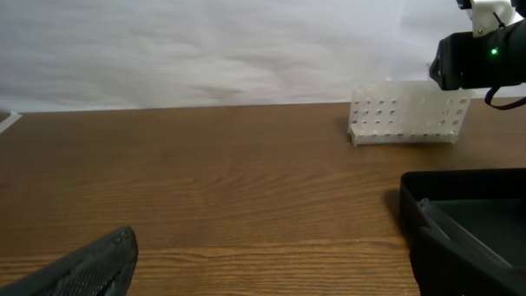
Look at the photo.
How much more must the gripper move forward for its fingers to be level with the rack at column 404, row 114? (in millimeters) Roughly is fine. About 372 mm, forward only.
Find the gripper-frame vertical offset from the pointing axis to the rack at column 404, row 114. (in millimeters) Move the gripper 93 mm down.
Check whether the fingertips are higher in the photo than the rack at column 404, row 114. No.
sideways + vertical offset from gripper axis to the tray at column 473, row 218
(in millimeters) Move the gripper 229 mm to the right and 158 mm down.
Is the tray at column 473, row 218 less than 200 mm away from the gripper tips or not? No
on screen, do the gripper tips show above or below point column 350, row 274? In the photo, the gripper tips are above point column 350, row 274.
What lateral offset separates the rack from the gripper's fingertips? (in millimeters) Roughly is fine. My estimate is 192 mm to the right.
